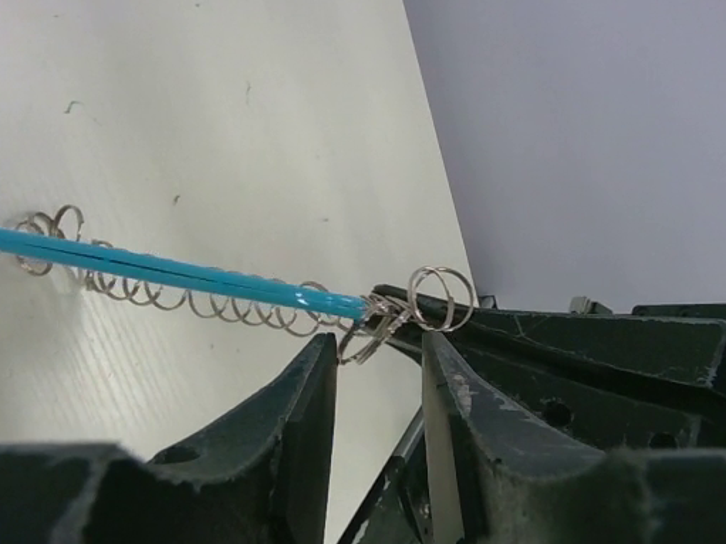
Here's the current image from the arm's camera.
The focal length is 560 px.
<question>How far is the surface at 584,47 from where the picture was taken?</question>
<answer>Around 646 mm</answer>
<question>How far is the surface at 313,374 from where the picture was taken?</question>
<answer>Around 110 mm</answer>
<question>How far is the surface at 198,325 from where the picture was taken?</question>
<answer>Around 300 mm</answer>
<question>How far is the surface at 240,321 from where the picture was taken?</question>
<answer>Around 330 mm</answer>
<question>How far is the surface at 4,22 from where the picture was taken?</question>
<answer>Around 232 mm</answer>
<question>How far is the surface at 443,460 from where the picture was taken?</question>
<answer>Around 89 mm</answer>
